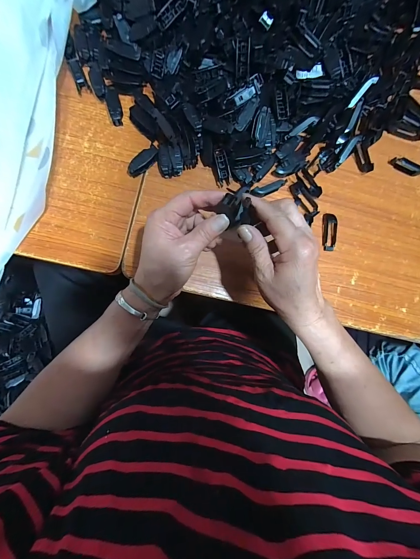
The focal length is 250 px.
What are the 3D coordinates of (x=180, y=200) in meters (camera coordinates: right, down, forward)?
(-0.031, -0.083, 0.258)

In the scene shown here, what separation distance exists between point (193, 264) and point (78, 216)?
0.631ft

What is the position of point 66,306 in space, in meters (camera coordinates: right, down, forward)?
(-0.261, 0.049, 0.450)

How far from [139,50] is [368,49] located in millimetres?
351

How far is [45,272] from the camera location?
44.8 cm

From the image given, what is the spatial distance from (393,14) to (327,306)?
0.52 meters

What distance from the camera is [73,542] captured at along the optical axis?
14.4 cm

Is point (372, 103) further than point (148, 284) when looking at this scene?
Yes

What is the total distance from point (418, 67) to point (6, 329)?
1002mm

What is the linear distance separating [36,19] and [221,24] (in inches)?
9.05

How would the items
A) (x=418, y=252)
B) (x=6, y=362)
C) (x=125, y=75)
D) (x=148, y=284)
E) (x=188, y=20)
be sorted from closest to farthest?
(x=148, y=284) < (x=188, y=20) < (x=125, y=75) < (x=418, y=252) < (x=6, y=362)

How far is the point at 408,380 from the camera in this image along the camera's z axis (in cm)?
56.9

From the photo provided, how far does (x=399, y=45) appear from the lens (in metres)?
0.39

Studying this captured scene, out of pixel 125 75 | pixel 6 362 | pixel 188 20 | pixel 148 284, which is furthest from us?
pixel 6 362

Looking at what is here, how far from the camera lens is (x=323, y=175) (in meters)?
0.38

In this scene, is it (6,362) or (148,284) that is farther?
(6,362)

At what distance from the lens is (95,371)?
269 mm

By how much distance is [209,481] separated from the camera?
184mm

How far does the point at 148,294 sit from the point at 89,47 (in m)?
0.37

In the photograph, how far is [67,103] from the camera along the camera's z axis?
0.35 m

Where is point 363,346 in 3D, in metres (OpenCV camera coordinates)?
(0.405, 0.178, 0.653)

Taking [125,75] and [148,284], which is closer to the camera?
[148,284]

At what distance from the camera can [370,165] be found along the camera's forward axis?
0.38 metres
